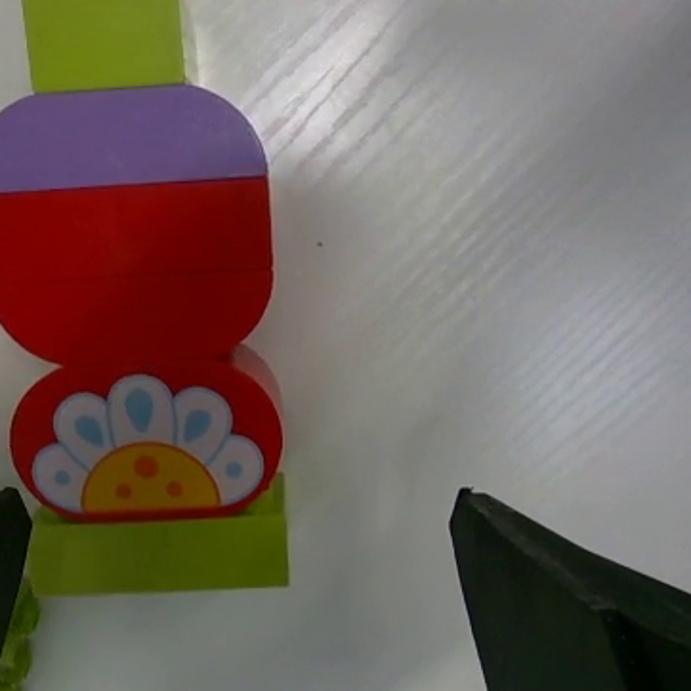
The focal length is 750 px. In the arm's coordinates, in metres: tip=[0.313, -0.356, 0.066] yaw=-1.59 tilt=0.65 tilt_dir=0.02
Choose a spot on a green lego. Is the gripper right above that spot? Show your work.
Green lego: at (107, 37)
Where the gripper would land: (243, 472)
Gap right in the image ≈ -0.027 m
Gap up in the image ≈ 0.093 m
Image right, in the arm's axes = (cos(yaw), sin(yaw)) = (cos(-1.59), sin(-1.59)) = (-0.019, -1.000)
Image up, in the arm's axes = (-sin(yaw), cos(yaw)) = (1.000, -0.019)
Move = gap right * image right + gap up * image up = -0.027 * (-0.019, -1.000) + 0.093 * (1.000, -0.019) = (0.094, 0.025) m
Goal = tip + move = (0.313, -0.356) + (0.094, 0.025) = (0.407, -0.331) m
Length of the move = sqrt(0.094^2 + 0.025^2) = 0.097 m
Lined up (within 0.02 m)? 0.097 >= 0.02, so no
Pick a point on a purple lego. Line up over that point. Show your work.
Purple lego: at (142, 136)
Where the gripper would land: (243, 472)
Gap right in the image ≈ -0.020 m
Gap up in the image ≈ 0.074 m
Image right, in the arm's axes = (cos(yaw), sin(yaw)) = (cos(-1.59), sin(-1.59)) = (-0.019, -1.000)
Image up, in the arm's axes = (-sin(yaw), cos(yaw)) = (1.000, -0.019)
Move = gap right * image right + gap up * image up = -0.020 * (-0.019, -1.000) + 0.074 * (1.000, -0.019) = (0.074, 0.019) m
Goal = tip + move = (0.313, -0.356) + (0.074, 0.019) = (0.387, -0.337) m
Length of the move = sqrt(0.074^2 + 0.019^2) = 0.076 m
Lined up to begin with (within 0.02 m)? 0.076 >= 0.02, so no
